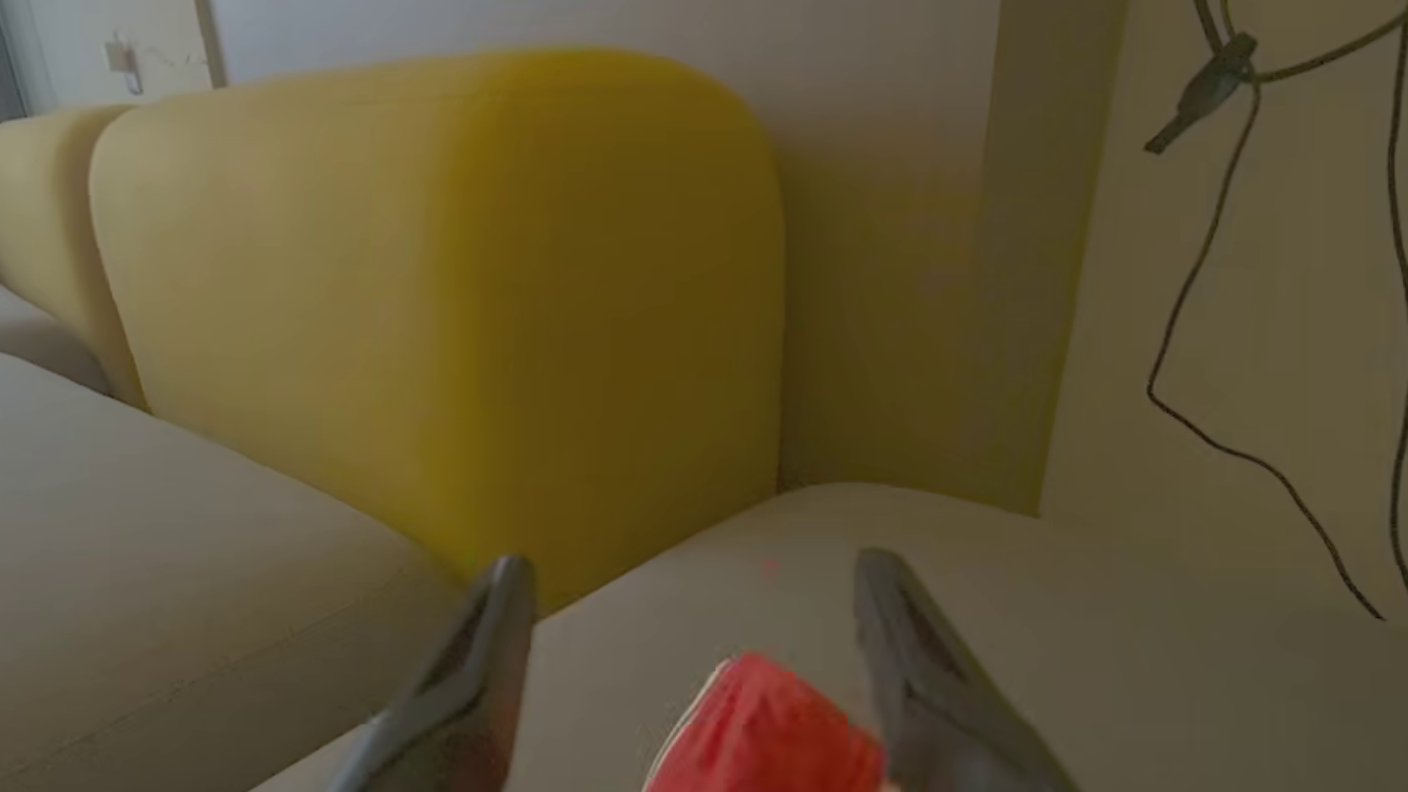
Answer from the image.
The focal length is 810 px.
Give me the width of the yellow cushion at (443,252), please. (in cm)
38.9
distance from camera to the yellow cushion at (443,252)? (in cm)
55.7
